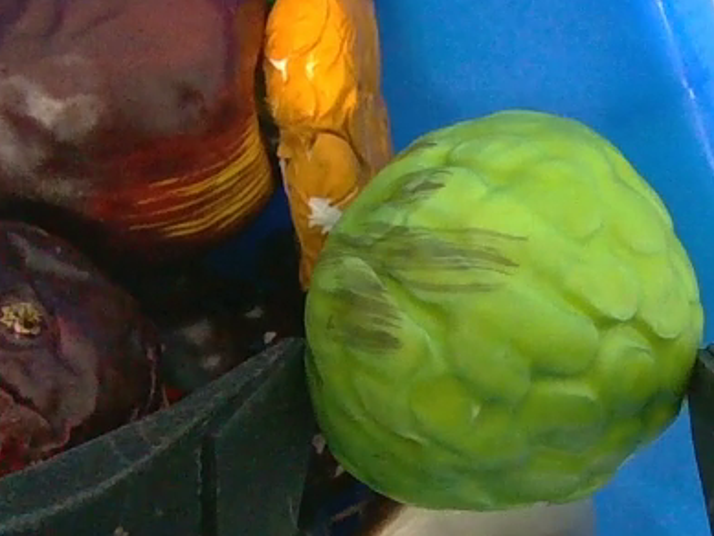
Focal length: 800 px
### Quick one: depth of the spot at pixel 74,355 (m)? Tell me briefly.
The spot at pixel 74,355 sits 0.125 m from the camera.

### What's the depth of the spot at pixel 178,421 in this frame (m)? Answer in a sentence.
The distance from the camera to the spot at pixel 178,421 is 0.110 m.

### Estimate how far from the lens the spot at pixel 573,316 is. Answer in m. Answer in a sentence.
In this image, the depth of the spot at pixel 573,316 is roughly 0.112 m.

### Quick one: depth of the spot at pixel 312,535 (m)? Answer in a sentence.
In this image, the depth of the spot at pixel 312,535 is roughly 0.172 m.

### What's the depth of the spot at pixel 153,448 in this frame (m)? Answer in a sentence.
From the viewpoint of this photo, the spot at pixel 153,448 is 0.099 m away.

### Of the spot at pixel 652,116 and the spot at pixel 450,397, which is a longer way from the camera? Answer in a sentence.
Depth comparison of the spot at pixel 652,116 and the spot at pixel 450,397: the farther is the spot at pixel 652,116.

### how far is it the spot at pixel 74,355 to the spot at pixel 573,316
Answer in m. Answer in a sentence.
A string stretched from the spot at pixel 74,355 to the spot at pixel 573,316 would measure 0.072 m.

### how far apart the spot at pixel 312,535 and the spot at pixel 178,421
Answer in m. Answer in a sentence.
Taking depth into account, the spot at pixel 312,535 and the spot at pixel 178,421 are 0.073 m apart.

